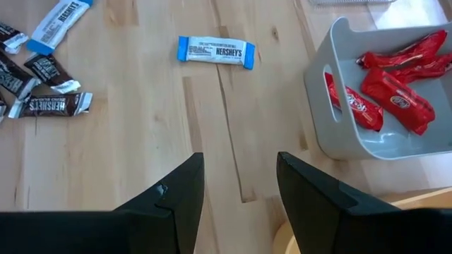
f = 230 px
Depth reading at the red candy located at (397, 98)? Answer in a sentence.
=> The distance from the camera to the red candy located at (397, 98) is 10in.
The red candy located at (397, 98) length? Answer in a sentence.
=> The true length of the red candy located at (397, 98), not its pixel size, is 3in.
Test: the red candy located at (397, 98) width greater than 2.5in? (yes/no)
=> No.
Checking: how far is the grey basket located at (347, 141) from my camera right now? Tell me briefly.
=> The grey basket located at (347, 141) sits 8in from the camera.
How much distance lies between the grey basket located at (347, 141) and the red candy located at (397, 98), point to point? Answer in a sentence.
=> The direct distance between the grey basket located at (347, 141) and the red candy located at (397, 98) works out to 5in.
